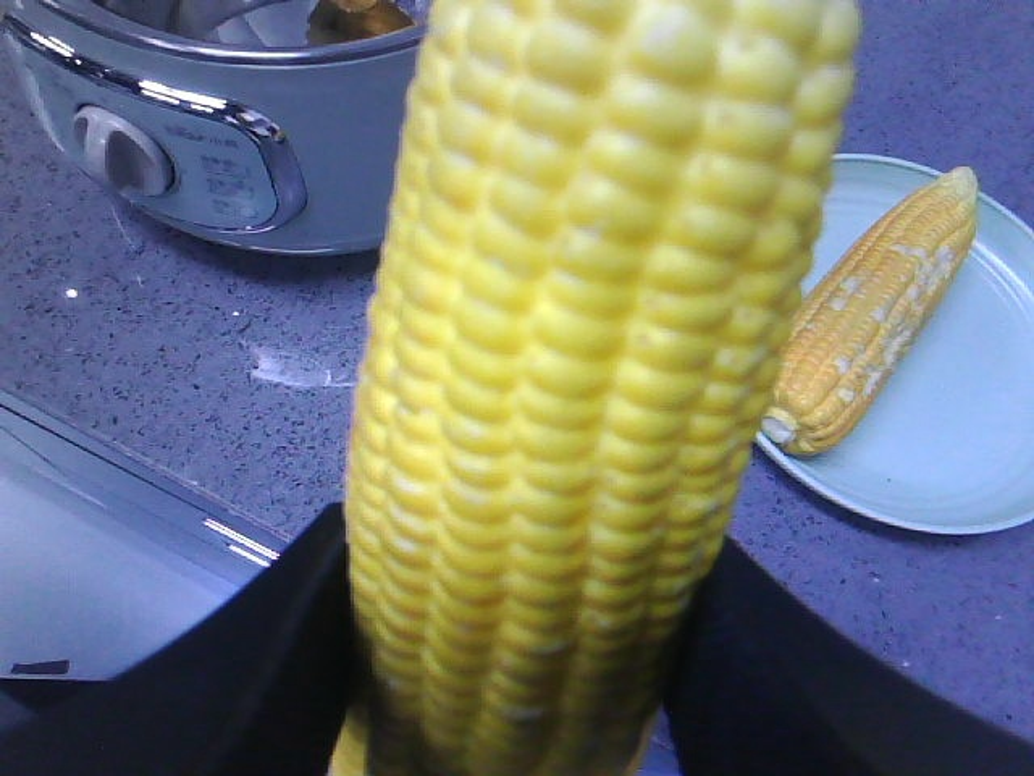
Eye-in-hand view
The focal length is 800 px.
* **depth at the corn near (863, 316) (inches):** 14
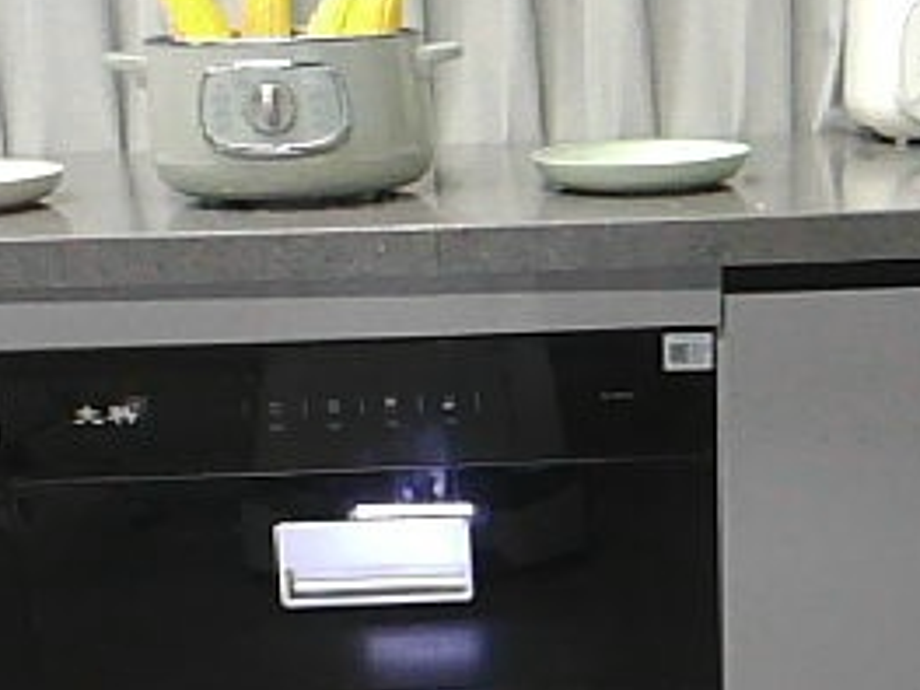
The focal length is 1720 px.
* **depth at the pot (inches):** 55
